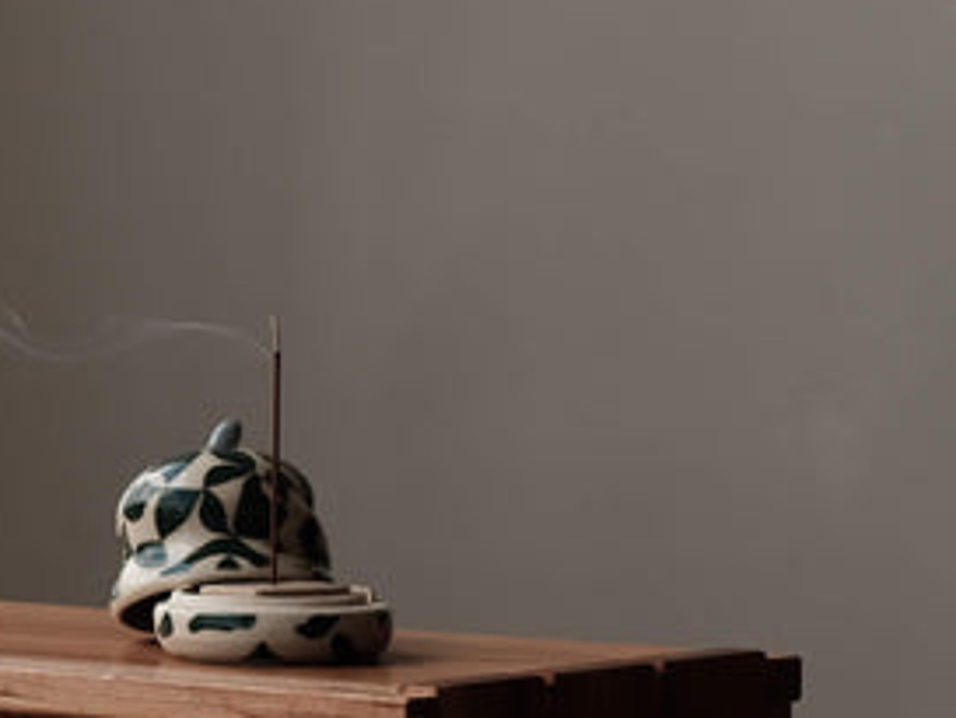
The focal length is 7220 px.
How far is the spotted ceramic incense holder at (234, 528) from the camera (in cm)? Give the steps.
Opposite edges: (109, 607), (390, 609)
True span: about 13.2 cm
Apparent span = sqrt((390 - 109)^2 + (609 - 607)^2) = 281 px
Distance from the camera = focal length * true span / apparent span = 7220 * 13.2 / 281 = 339.2 cm
